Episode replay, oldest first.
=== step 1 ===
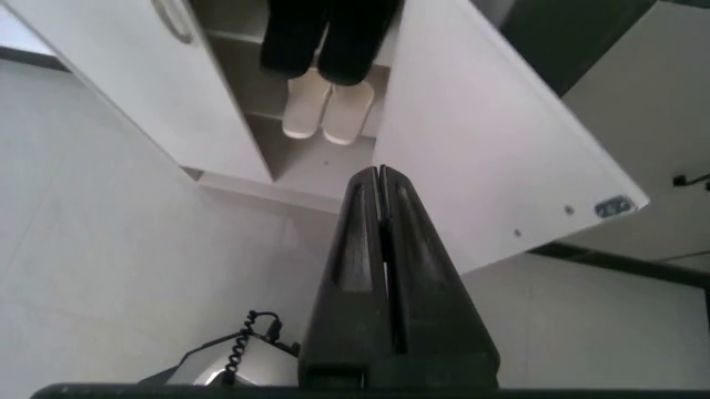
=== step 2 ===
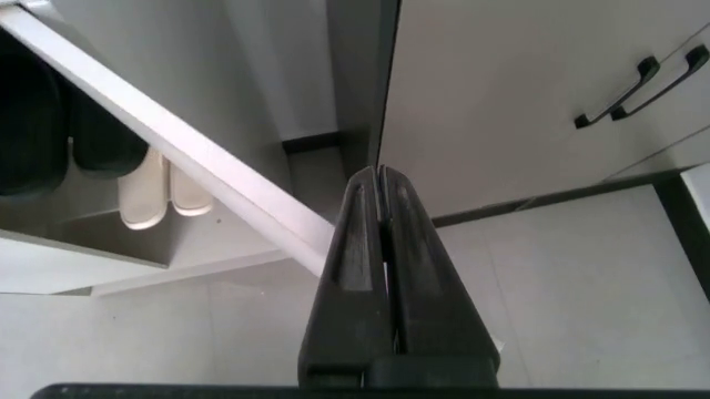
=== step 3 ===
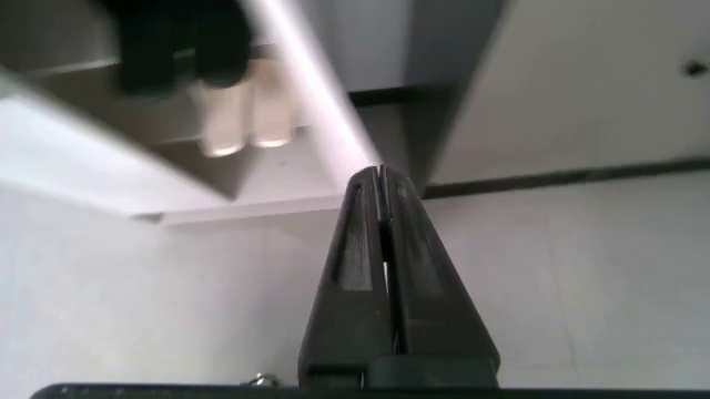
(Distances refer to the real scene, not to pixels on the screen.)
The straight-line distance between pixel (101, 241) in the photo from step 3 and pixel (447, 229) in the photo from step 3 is 950 mm.
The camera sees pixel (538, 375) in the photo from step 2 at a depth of 895 mm.
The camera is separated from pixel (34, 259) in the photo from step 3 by 1015 mm.
